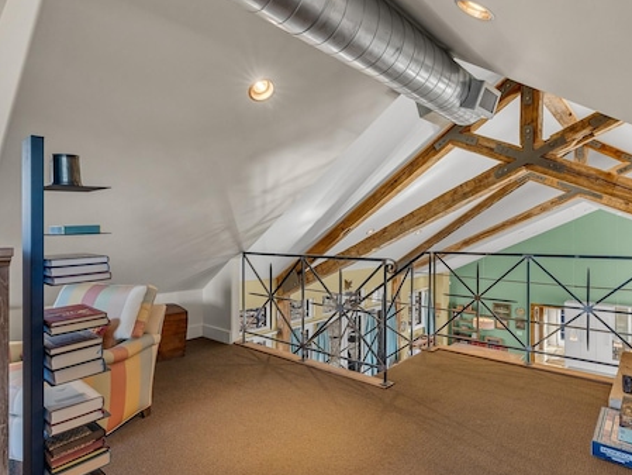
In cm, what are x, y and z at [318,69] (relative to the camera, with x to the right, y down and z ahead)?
(2, -102, 261)

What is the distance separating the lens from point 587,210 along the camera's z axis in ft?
29.0

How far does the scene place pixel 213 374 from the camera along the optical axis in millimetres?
3714

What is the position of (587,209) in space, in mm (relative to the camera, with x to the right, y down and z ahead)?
(5820, -597, 8752)

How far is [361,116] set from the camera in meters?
3.26

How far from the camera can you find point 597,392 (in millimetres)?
3104

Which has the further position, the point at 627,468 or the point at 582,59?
the point at 627,468

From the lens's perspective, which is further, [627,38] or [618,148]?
[618,148]

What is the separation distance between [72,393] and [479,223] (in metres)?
7.49

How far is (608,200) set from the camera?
4804 mm

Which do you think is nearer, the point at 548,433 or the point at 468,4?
the point at 468,4

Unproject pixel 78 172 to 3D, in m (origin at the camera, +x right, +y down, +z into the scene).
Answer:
(-0.89, -0.24, 1.64)

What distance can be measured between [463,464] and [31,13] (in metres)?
2.90

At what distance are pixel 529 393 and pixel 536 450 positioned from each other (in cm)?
86

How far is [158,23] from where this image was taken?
195 cm

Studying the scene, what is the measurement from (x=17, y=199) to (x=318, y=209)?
9.09ft

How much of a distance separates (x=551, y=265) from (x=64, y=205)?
9.77m

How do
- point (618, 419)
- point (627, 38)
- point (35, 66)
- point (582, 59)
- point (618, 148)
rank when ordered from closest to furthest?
point (627, 38) → point (582, 59) → point (35, 66) → point (618, 419) → point (618, 148)

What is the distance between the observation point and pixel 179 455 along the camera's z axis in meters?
2.39

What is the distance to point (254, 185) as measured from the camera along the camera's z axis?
3.49 meters

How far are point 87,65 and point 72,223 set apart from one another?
1.31m

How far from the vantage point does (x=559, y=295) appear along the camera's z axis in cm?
928

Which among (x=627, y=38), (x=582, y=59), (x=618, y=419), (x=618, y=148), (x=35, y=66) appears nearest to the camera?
(x=627, y=38)
